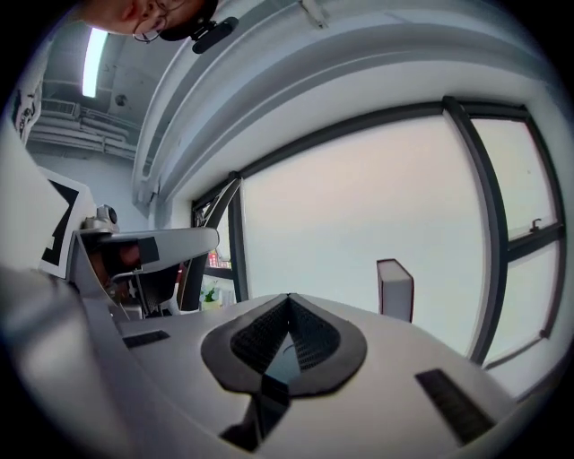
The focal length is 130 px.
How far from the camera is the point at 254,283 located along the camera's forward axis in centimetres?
102.1

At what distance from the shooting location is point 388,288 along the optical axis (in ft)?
0.56

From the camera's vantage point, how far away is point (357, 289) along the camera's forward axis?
2.132ft

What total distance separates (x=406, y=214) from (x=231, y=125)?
3.948 feet

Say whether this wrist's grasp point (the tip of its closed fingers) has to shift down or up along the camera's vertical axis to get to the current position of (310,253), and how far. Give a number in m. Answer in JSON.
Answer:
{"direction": "down", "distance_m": 0.094}

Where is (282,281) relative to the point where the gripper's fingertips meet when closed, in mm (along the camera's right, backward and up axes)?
(-48, -786, -305)

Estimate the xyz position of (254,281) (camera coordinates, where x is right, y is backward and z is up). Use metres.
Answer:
(-0.285, -1.023, -0.425)

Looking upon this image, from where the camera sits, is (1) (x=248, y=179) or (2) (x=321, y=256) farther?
(1) (x=248, y=179)

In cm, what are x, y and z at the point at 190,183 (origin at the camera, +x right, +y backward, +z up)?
(-97.4, -111.8, 44.7)

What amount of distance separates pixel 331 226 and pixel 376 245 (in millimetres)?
260

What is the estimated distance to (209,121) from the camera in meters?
0.75

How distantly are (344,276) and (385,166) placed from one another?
2.102 ft

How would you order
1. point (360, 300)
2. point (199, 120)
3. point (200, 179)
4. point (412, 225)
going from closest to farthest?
point (412, 225), point (360, 300), point (199, 120), point (200, 179)

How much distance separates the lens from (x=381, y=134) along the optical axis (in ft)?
1.98

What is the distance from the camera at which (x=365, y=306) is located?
0.62 m

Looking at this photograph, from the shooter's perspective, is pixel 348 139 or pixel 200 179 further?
pixel 200 179

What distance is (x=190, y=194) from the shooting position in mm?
1384

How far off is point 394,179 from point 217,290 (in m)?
1.09

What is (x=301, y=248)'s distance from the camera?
0.83m

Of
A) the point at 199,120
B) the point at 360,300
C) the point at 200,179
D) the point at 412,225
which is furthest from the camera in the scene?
the point at 200,179

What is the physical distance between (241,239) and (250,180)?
511 mm

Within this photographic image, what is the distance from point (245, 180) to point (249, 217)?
35.2 centimetres

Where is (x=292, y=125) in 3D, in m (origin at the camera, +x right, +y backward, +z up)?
(0.017, -0.687, 0.615)

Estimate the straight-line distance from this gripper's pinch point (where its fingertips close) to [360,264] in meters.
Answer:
0.68

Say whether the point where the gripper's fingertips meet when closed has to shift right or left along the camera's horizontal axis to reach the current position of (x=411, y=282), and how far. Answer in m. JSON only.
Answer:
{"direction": "right", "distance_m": 0.190}

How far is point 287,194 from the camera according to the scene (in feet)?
2.98

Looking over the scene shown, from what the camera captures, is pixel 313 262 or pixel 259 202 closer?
pixel 313 262
